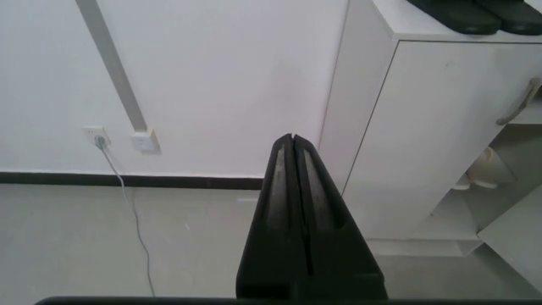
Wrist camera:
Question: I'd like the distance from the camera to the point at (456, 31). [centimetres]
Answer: 31.5 cm

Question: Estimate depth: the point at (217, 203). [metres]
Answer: 0.883 m

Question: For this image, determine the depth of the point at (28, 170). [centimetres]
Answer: 85.4 cm

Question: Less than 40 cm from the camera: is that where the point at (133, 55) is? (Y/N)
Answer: N

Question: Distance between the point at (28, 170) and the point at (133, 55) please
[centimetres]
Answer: 59.6 cm

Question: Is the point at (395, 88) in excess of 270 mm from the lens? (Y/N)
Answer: Y

